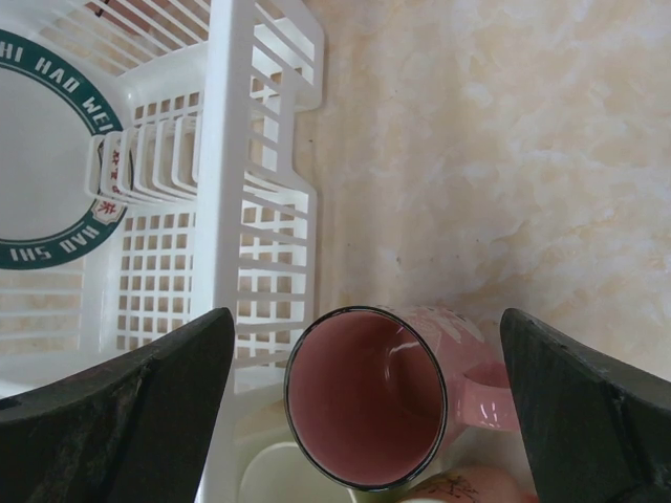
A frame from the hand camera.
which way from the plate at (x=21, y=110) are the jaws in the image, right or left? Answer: right
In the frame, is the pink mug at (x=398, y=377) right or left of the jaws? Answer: right
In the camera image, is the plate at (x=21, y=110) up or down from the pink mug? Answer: up
